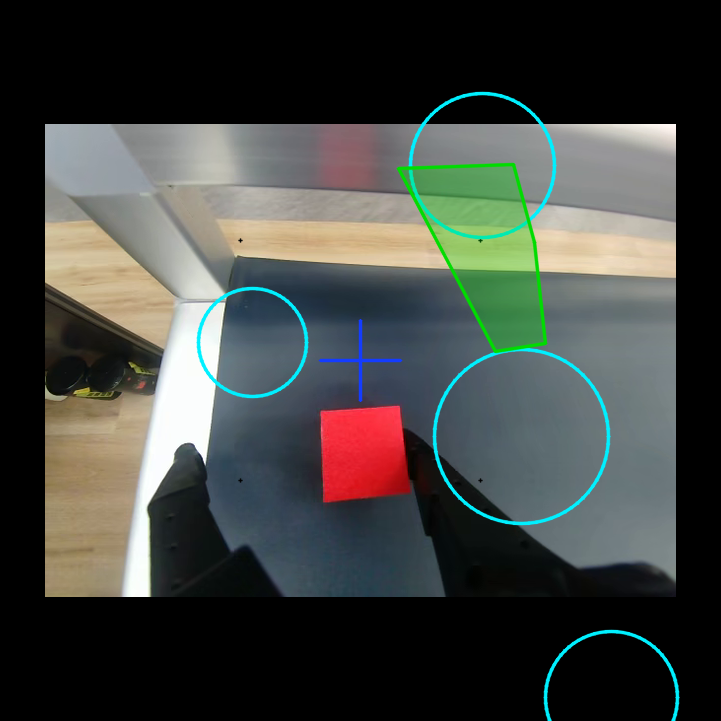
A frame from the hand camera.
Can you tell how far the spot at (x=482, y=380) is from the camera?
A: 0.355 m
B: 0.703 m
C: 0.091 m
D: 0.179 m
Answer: D
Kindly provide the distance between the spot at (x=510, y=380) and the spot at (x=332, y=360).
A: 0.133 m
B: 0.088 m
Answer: A
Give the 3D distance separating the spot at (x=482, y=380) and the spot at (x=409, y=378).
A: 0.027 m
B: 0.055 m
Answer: B
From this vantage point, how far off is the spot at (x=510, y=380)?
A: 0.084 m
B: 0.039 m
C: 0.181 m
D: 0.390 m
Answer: C
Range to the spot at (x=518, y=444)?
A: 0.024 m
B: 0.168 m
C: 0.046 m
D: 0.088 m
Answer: B
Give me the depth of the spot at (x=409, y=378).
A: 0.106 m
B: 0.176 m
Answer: B
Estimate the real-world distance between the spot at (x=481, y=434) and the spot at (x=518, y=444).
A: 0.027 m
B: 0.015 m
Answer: A
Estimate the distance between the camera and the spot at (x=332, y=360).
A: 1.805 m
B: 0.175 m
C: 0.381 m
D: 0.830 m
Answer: B
